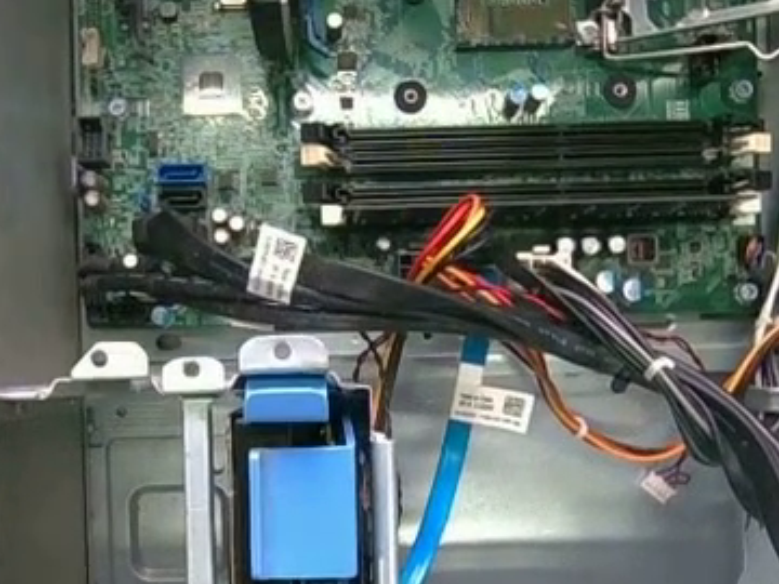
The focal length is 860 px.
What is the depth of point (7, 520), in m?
0.229
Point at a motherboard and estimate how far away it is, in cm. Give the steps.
Pixel: (329, 46)
Edge pixels: (76, 87), (756, 87)
Span in pixels = 756 - 76 = 680 px
Real span ~ 24.1 cm
Distance from the camera = focal length * real span / span in pixels = 860 * 24.1 / 680 = 30.5 cm
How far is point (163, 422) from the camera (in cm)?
32.0
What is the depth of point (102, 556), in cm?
32.2
